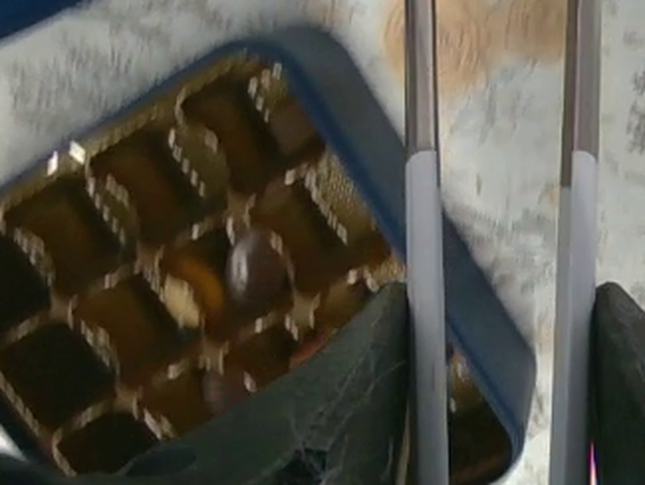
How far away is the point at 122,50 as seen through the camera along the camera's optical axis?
366 millimetres

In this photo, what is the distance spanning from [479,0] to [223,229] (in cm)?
12.7

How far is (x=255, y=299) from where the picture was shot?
1.145 feet

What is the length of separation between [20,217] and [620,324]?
0.926 ft

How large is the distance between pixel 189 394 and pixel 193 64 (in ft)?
0.46

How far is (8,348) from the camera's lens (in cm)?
37.6

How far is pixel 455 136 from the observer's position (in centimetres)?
33.3

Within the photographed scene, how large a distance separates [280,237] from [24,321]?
0.12m

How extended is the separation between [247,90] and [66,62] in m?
0.10

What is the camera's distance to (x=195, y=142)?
0.33 meters

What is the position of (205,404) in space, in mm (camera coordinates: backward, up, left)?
(-375, -66, 46)

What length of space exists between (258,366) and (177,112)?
0.11m

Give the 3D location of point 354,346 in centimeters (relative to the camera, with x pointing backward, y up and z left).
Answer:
(-11.1, -1.3, -0.4)

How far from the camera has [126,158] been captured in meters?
0.34

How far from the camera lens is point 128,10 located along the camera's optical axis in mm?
359

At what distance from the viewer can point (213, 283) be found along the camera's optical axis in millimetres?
353

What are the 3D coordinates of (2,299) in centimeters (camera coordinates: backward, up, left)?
(-38.0, -2.2, 12.5)

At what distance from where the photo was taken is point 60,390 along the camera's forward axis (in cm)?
38.5
